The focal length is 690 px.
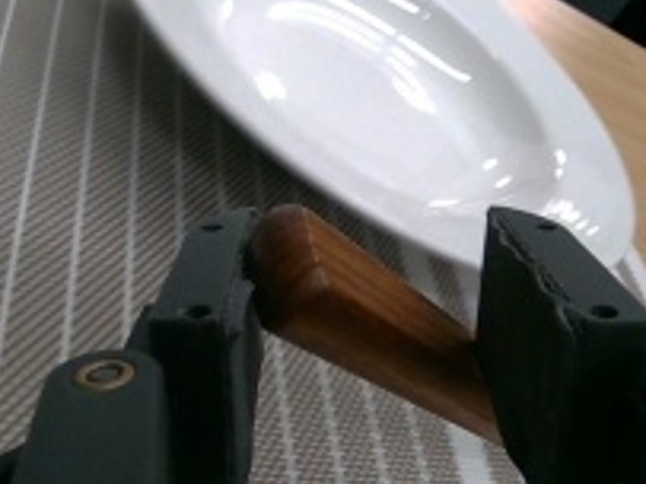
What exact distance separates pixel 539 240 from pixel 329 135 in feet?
0.476

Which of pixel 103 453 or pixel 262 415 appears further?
pixel 262 415

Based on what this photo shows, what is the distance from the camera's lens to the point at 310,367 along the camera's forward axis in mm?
174

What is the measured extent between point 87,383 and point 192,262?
0.025 m

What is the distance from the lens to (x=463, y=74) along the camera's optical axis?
1.000 ft

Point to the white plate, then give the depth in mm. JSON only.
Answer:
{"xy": [370, 58], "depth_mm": 287}

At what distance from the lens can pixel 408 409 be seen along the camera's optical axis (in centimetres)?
18.2

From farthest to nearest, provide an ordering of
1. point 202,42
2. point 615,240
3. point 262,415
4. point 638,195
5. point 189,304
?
point 638,195
point 615,240
point 202,42
point 262,415
point 189,304

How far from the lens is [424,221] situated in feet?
0.597

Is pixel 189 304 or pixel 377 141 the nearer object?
pixel 189 304

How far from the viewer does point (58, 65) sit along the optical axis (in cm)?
19.9

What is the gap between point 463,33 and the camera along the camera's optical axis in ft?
1.015

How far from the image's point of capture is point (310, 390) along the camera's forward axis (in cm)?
16.9

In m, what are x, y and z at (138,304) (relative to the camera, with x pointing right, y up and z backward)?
(-0.043, -0.014, -0.160)

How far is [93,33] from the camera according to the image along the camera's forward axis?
21.6cm

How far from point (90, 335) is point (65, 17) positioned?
0.371ft

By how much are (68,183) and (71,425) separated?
0.392 ft

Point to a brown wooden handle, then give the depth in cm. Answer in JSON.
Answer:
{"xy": [354, 313], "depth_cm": 9.5}

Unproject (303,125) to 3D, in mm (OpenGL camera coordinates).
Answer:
(-6, 38, -229)
